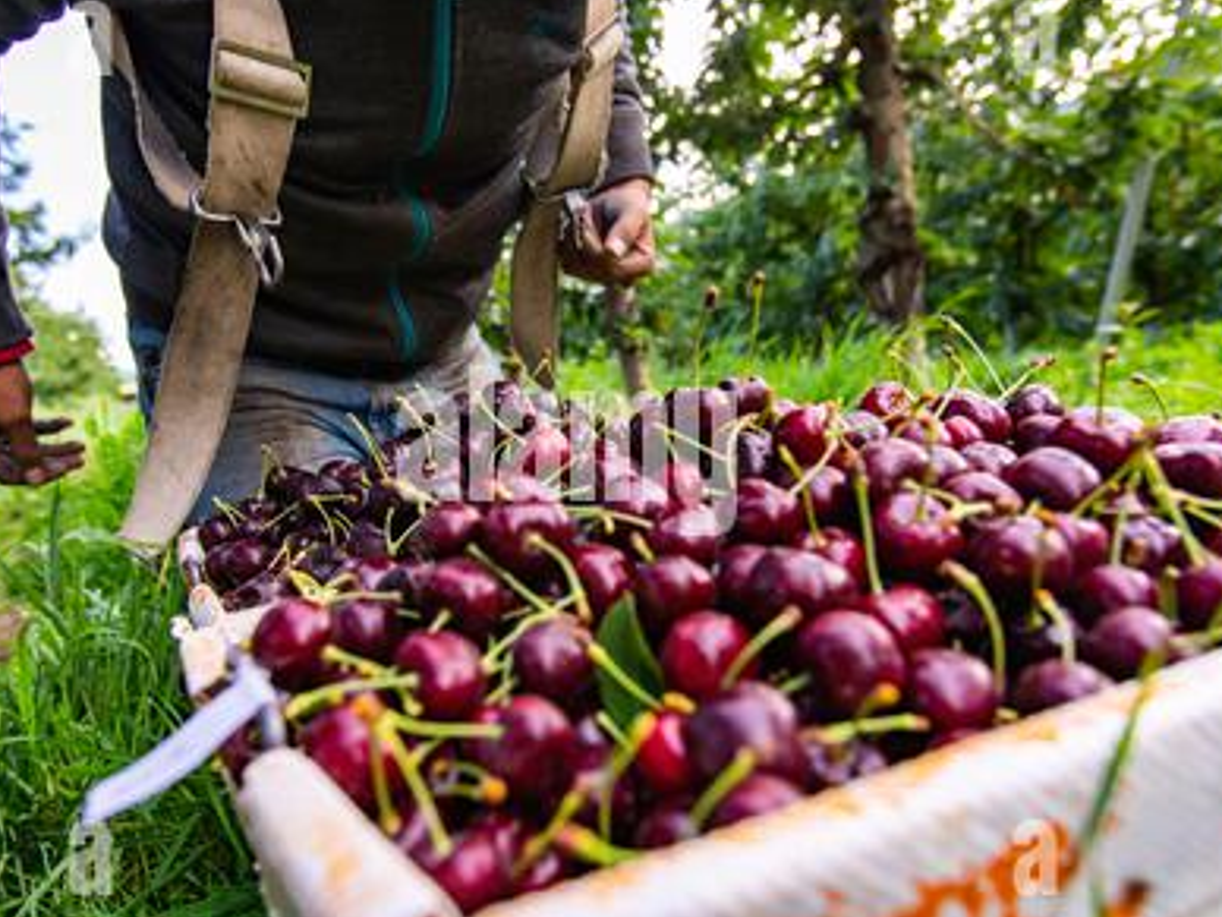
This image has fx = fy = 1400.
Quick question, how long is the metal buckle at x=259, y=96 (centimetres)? 6.6 centimetres
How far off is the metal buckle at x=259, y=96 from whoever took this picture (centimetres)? 90.4 centimetres
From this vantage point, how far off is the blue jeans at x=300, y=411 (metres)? 1.141 metres
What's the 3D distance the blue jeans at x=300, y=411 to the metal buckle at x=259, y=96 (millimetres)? 305 millimetres
